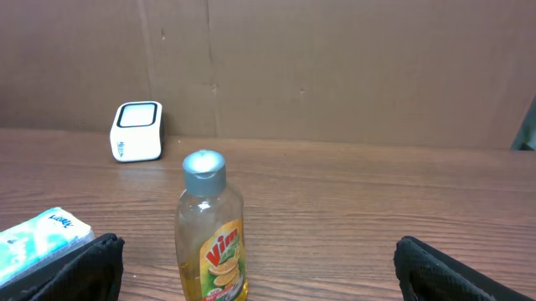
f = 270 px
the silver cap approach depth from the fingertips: 9 cm
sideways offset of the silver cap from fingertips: 4 cm to the left
